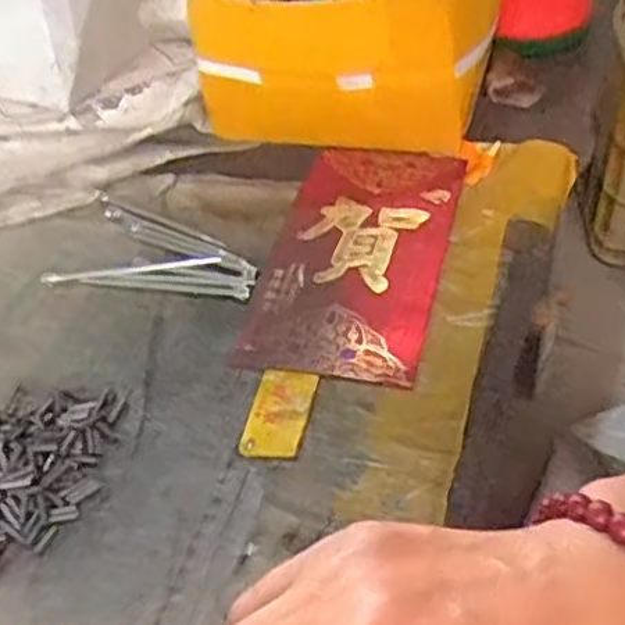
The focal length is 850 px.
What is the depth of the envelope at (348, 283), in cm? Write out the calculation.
Edge pixels: (377, 151), (321, 375)
Real size ≈ 11.7 cm
Size in the image = sqrt((377 - 321)^2 + (375 - 151)^2) = 231 px
Depth = focal length * real size / size in the image = 850 * 11.7 / 231 = 43.1 cm
